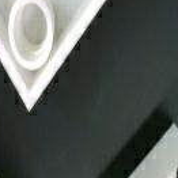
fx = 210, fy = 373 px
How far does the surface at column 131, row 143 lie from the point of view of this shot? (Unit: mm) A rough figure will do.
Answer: 211
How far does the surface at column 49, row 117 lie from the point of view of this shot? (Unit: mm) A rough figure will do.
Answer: 196
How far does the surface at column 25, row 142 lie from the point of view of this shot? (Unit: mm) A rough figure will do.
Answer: 198
